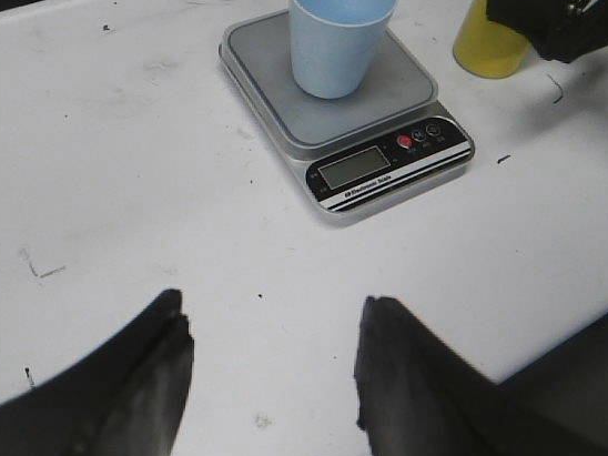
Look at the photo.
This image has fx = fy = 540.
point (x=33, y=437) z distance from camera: 6.4 cm
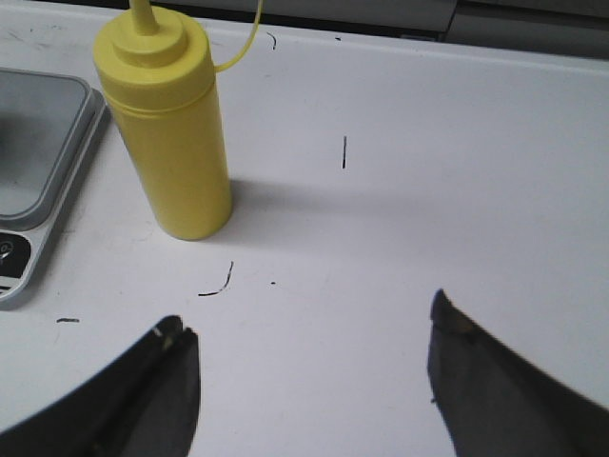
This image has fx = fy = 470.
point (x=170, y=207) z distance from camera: 33.5 cm
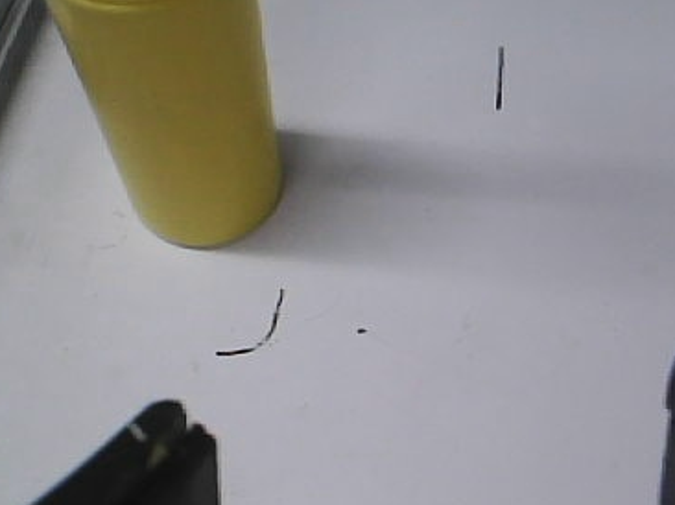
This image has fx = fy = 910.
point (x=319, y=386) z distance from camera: 35.3 cm
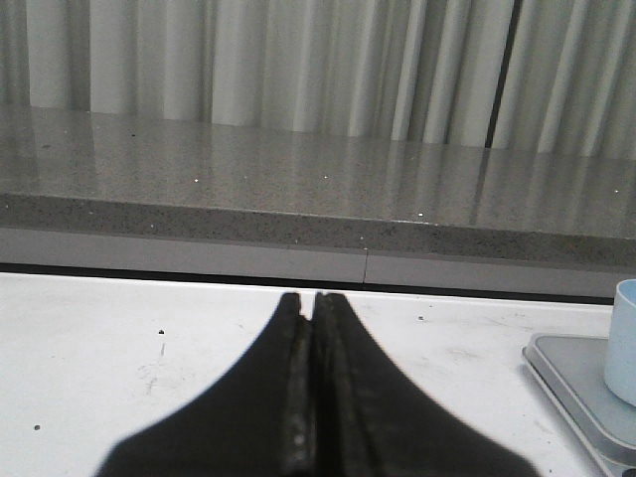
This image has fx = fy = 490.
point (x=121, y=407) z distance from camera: 37.8 cm
